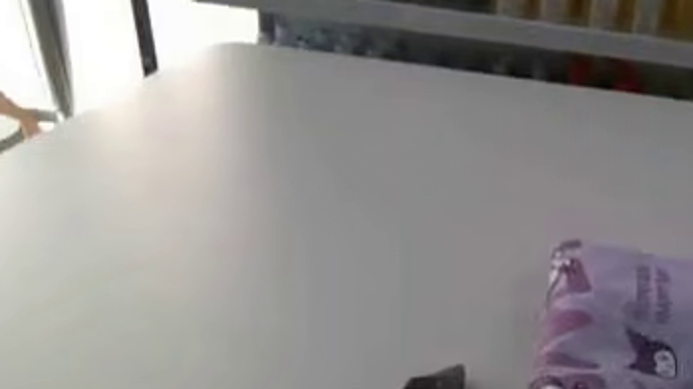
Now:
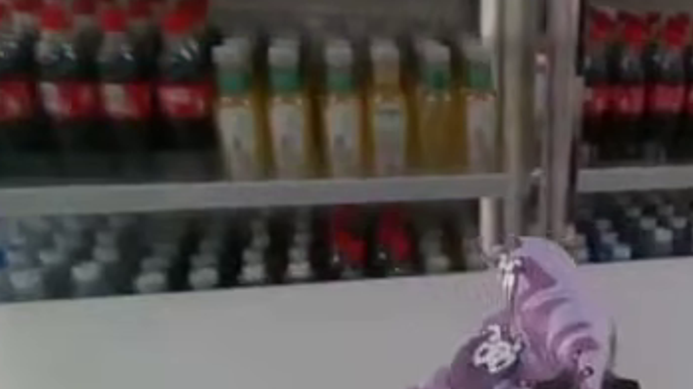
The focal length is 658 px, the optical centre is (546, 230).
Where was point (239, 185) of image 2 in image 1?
[501, 20]
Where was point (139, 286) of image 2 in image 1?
hidden
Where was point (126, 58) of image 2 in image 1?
out of view
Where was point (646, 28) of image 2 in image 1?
out of view
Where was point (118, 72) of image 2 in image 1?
out of view
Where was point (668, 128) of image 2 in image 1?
out of view
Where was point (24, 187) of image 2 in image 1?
out of view
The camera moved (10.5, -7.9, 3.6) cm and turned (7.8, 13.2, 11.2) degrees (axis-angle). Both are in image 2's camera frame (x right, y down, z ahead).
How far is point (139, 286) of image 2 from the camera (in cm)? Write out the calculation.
Same point in image 1: hidden, so can't triangulate
Depth by eye ≈ 96.5 cm
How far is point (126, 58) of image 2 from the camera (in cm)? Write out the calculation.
Same point in image 1: out of view, so can't triangulate
Depth by eye ≈ 87.3 cm
